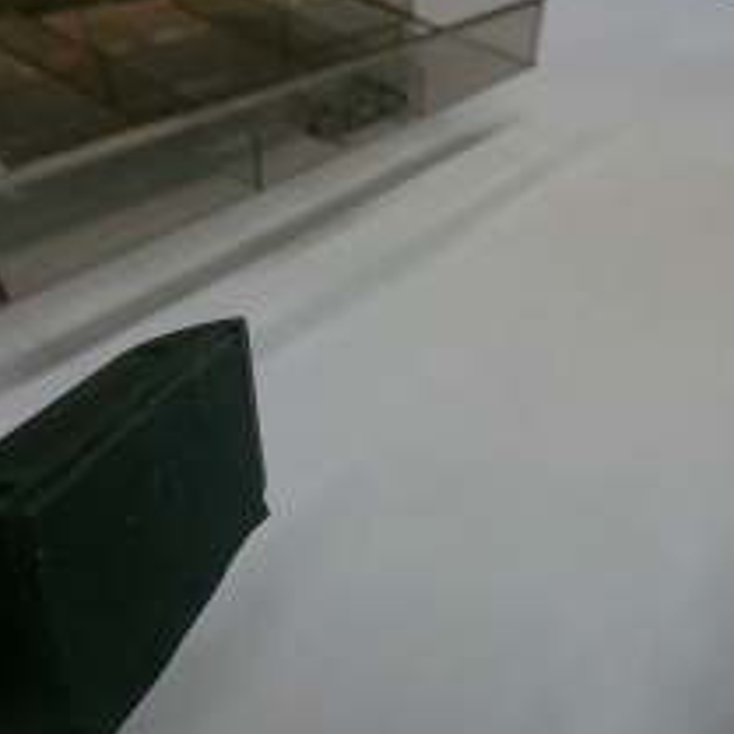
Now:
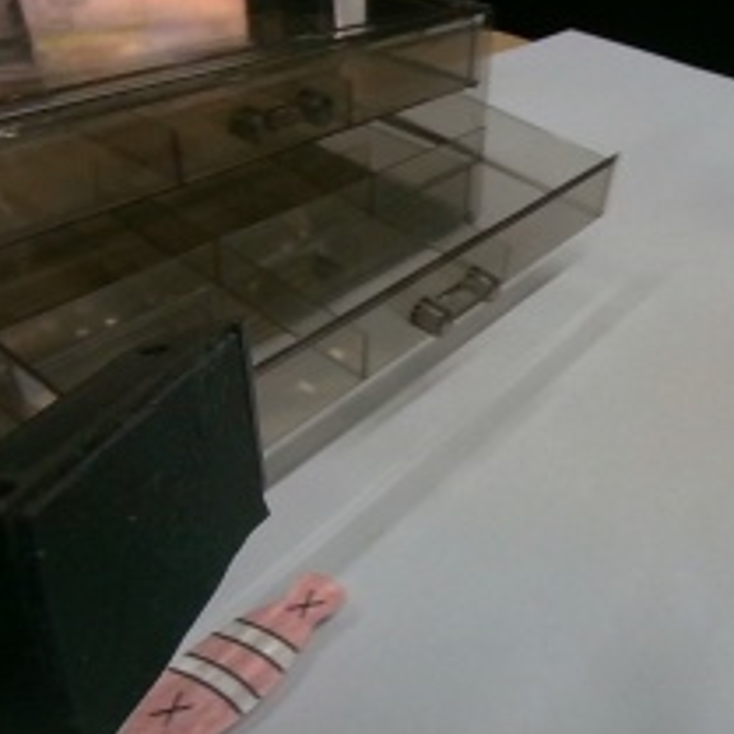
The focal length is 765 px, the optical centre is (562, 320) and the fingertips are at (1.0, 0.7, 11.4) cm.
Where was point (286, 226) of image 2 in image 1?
[189, 57]
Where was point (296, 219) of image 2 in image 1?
[201, 51]
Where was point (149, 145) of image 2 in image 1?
out of view
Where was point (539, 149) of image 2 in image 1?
out of view
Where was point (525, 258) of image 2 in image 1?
[444, 94]
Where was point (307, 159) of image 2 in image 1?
out of view
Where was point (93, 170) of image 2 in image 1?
out of view
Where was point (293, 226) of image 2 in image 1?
[195, 53]
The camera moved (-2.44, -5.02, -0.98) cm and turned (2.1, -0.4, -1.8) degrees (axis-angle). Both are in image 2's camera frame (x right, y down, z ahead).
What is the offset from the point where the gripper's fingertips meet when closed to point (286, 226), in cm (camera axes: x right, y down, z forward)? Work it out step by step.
Match in image 1: (189, 57)
Lens distortion: small
With the camera's turn undone = (189, 57) rotated by (-2.1, 0.4, 1.8) degrees = (208, 78)
Parallax in y = 78 − 226 = -148 px
Pixels from centre = 78 − 320 = -242 px
Depth = (focal length × move down − pixels from centre × move ahead) / parallax = (765 × (-5.02) − (-242) × (-0.98)) / (-148) = (-3840.3 − 237.16) / (-148) = -4077.46 / (-148) = 27.6 cm
Right of the camera = (x − centre x) × depth / focal length = (286 − 562) × 27.6 / 765 = -10.0 cm
Down from the camera = (y − centre y) × depth / focal length = (226 − 320) × 27.6 / 765 = -3.4 cm
From the fingertips = (right, down, depth) − fingertips = (-10.0, -3.4, 27.6) − (1.0, 0.7, 11.4) = (-11.0, -4.1, 16.2) cm
Between the fingers? no
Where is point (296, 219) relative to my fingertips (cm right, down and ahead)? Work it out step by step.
Match in image 1: (201, 51)
Lens distortion: small
With the camera's turn undone = (201, 51) rotated by (-2.1, 0.4, 1.8) degrees = (220, 72)
Parallax in y = 72 − 219 = -147 px
Pixels from centre = 72 − 320 = -248 px
Depth = (focal length × move down − pixels from centre × move ahead) / parallax = (765 × (-5.02) − (-248) × (-0.98)) / (-147) = (-3840.3 − 243.04) / (-147) = -4083.34 / (-147) = 27.8 cm
Right of the camera = (x − centre x) × depth / focal length = (296 − 562) × 27.8 / 765 = -9.7 cm
Down from the camera = (y − centre y) × depth / focal length = (219 − 320) × 27.8 / 765 = -3.7 cm
From the fingertips = (right, down, depth) − fingertips = (-9.7, -3.7, 27.8) − (1.0, 0.7, 11.4) = (-10.7, -4.4, 16.4) cm
Between the fingers? no
